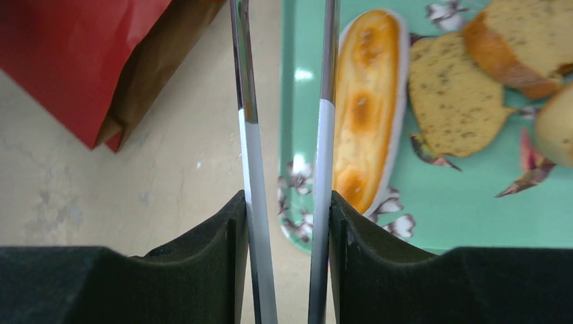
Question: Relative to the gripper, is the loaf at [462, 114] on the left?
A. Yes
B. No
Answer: B. No

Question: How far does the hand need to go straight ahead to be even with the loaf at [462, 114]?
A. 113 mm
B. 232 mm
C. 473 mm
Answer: A. 113 mm

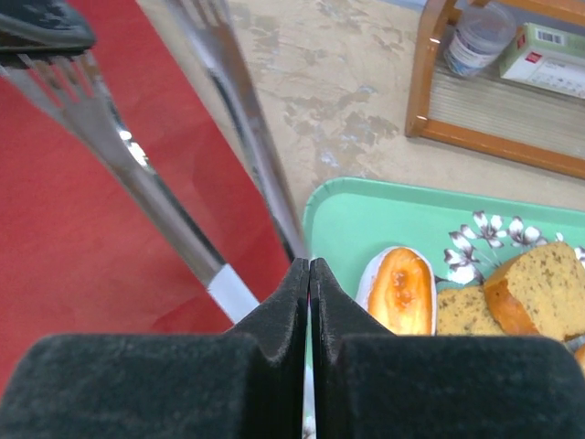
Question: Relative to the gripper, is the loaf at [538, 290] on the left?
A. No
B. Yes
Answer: A. No

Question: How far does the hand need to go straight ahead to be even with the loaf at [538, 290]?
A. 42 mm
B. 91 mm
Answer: B. 91 mm

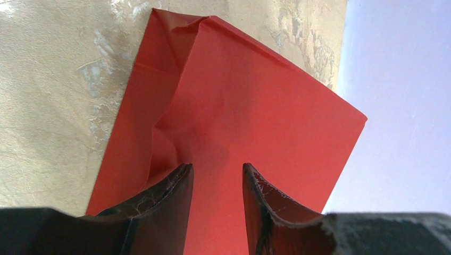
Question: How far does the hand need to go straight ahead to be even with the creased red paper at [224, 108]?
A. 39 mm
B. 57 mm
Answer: A. 39 mm

